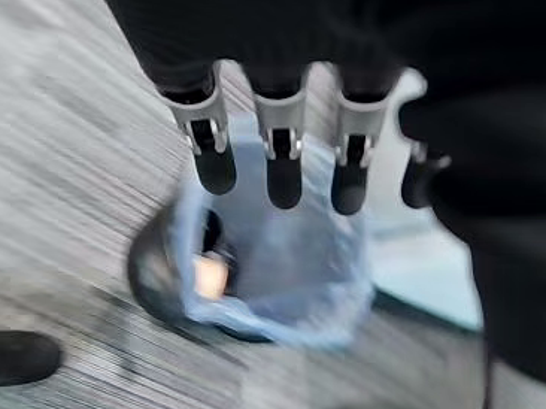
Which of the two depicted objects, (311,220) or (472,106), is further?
(311,220)

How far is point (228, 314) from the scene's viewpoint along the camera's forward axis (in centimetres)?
49.9

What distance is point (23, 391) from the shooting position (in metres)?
0.56

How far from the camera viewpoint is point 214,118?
0.16m

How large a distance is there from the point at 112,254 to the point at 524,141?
2.055 ft

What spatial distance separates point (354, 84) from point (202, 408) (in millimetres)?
619

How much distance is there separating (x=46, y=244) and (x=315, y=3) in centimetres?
60.2

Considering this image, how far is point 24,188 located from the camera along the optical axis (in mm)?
610

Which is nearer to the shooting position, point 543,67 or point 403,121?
point 543,67

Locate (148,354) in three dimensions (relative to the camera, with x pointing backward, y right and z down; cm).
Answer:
(-62.3, -16.0, 19.6)

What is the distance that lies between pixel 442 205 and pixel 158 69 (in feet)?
0.23

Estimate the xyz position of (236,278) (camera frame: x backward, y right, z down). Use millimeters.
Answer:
(-702, -53, 110)

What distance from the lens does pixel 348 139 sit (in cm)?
15.0

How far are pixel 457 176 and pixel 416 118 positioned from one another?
10mm

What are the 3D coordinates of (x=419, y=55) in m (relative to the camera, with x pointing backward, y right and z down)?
(-0.062, 0.019, -0.019)

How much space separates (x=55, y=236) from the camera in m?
0.61

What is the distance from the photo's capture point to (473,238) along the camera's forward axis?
59mm

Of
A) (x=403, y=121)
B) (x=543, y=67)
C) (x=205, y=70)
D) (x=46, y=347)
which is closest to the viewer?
(x=543, y=67)

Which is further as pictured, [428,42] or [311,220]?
[311,220]

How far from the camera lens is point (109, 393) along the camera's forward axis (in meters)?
0.60

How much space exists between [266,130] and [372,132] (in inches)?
1.64

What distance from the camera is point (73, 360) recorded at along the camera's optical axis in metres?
0.59

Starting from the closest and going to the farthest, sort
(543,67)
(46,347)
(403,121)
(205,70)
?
1. (543,67)
2. (403,121)
3. (205,70)
4. (46,347)
